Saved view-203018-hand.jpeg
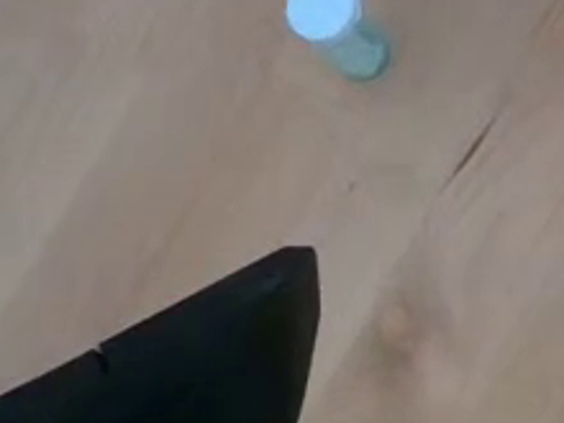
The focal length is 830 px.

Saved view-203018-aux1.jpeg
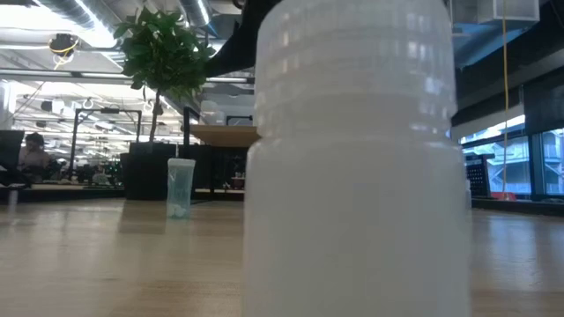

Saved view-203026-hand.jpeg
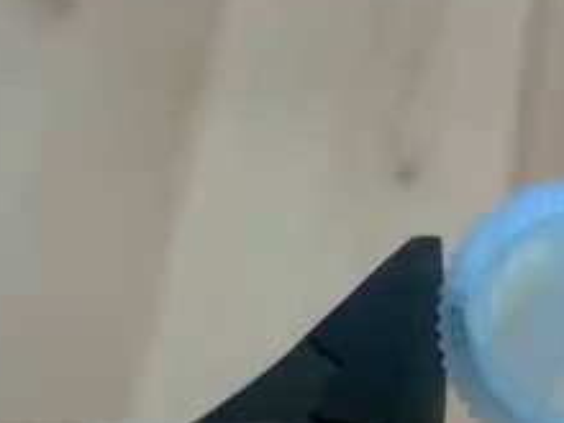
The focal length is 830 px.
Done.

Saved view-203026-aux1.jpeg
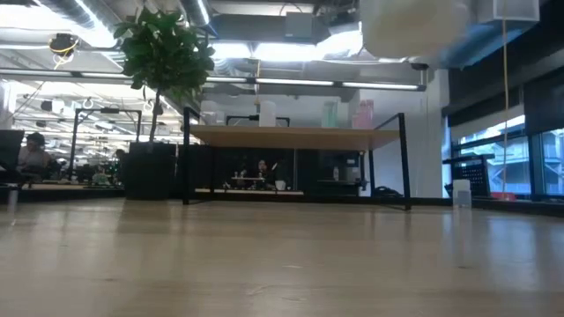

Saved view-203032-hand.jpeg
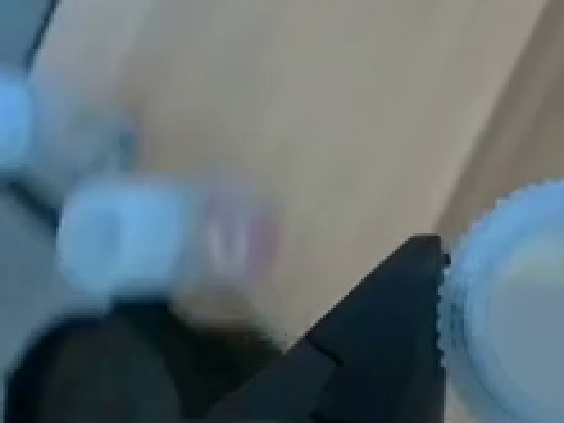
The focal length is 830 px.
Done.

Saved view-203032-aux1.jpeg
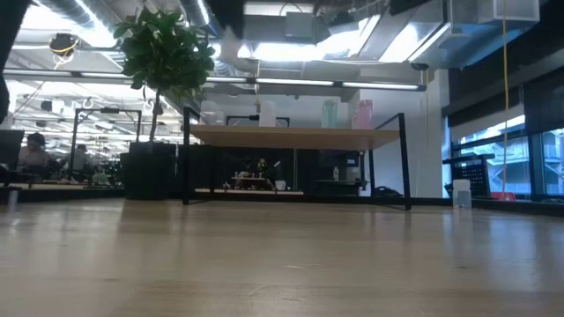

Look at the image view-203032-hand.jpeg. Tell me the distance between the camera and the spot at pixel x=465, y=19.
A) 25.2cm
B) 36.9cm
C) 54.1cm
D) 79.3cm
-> A
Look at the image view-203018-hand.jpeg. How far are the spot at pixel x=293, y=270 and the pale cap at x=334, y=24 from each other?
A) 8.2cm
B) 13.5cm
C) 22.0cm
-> C
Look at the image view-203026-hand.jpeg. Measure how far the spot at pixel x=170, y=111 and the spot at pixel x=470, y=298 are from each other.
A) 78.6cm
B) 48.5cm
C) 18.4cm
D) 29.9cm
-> C
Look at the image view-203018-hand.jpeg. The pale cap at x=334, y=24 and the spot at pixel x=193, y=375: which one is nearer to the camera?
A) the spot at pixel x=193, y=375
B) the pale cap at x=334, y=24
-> A
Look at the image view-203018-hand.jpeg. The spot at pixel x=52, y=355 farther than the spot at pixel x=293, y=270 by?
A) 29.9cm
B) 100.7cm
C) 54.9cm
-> A
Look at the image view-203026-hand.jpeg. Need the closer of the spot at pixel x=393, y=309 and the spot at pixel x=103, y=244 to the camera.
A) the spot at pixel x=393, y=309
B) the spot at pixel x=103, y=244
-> A
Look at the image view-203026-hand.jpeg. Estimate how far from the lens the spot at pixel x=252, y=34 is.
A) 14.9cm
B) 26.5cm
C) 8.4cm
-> B
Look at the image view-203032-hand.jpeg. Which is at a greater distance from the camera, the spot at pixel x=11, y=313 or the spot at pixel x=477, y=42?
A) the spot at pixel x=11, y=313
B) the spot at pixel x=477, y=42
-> A
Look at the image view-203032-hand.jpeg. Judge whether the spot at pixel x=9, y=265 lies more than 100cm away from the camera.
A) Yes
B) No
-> A
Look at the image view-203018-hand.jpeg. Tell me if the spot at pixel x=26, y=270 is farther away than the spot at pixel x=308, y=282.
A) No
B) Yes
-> B
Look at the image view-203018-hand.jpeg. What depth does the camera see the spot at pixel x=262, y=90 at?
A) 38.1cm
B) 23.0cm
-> A
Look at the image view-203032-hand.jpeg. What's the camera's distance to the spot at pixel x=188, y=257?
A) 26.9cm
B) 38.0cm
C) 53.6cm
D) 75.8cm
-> A
